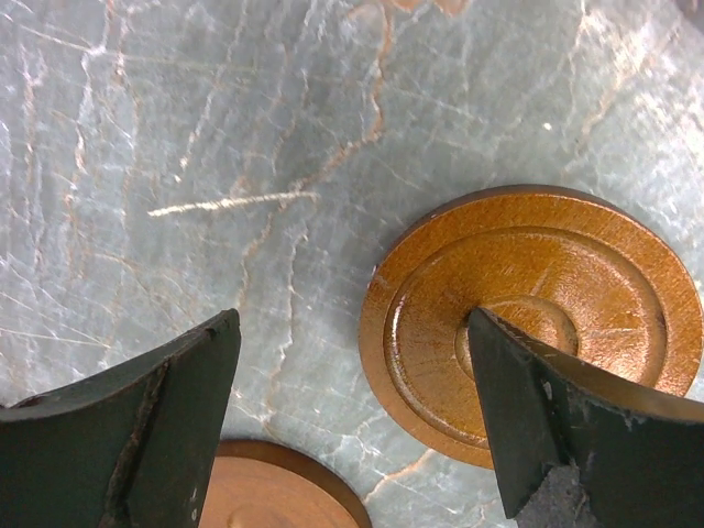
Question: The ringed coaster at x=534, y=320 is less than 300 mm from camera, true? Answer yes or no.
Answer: Yes

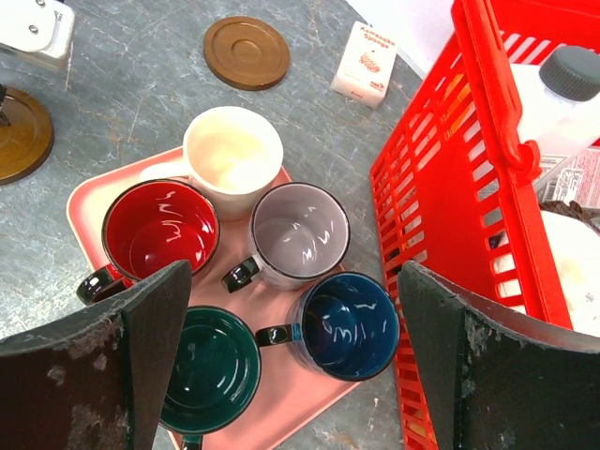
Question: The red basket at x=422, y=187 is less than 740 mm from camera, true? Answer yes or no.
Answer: Yes

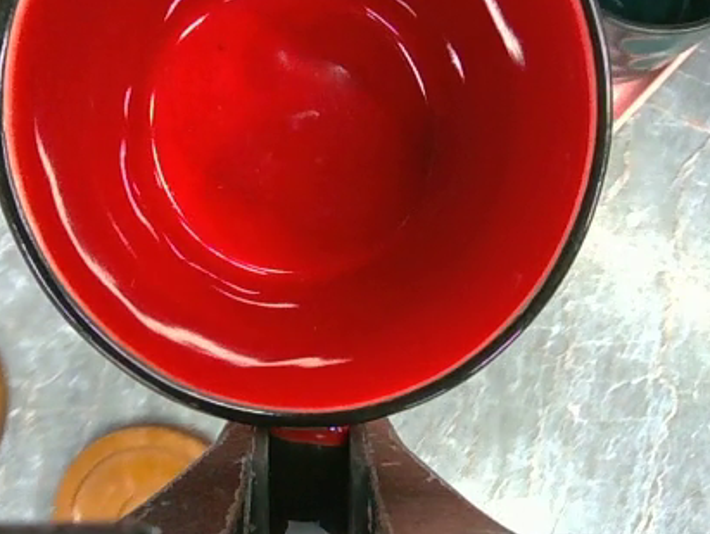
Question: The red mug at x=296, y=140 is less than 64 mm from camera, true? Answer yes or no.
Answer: No

